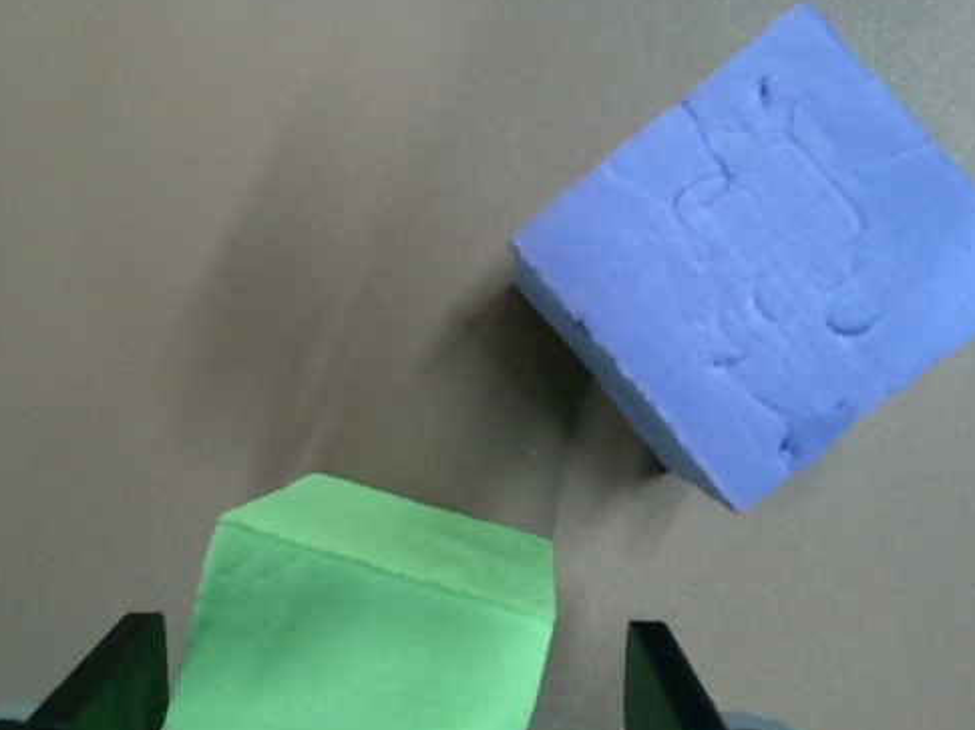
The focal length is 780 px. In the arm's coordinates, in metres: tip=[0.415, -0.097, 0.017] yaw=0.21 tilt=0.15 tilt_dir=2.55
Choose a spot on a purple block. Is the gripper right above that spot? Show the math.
Purple block: at (768, 262)
Where the gripper would land: (397, 661)
Gap right in the picture ≈ 0.068 m
Gap up in the picture ≈ 0.078 m
Picture right, in the arm's axes = (cos(yaw), sin(yaw)) = (cos(0.21), sin(0.21)) = (0.978, 0.208)
Picture up, in the arm's axes = (-sin(yaw), cos(yaw)) = (-0.208, 0.978)
Move = gap right · picture right + gap up · picture up = 0.068 · (0.978, 0.208) + 0.078 · (-0.208, 0.978) = (0.050, 0.090) m
New position = tip + move = (0.415, -0.097) + (0.050, 0.090) = (0.465, -0.007) m
Distance to move = √(0.050² + 0.090²) = 0.103 m
Lined up (within 0.02 m)? 0.103 ≥ 0.02, so no
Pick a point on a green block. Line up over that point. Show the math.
Green block: at (366, 650)
Where the gripper would land: (397, 661)
Gap right in the picture ≈ 0.001 m
Gap up in the picture ≈ 0.014 m
Picture right, in the arm's axes = (cos(yaw), sin(yaw)) = (cos(0.21), sin(0.21)) = (0.978, 0.208)
Picture up, in the arm's axes = (-sin(yaw), cos(yaw)) = (-0.208, 0.978)
Move = gap right · picture right + gap up · picture up = 0.001 · (0.978, 0.208) + 0.014 · (-0.208, 0.978) = (-0.002, 0.014) m
New position = tip + move = (0.415, -0.097) + (-0.002, 0.014) = (0.413, -0.083) m
Distance to move = √((-0.002)² + 0.014²) = 0.014 m
Lined up already (within 0.02 m)? 0.014 < 0.02, so yes
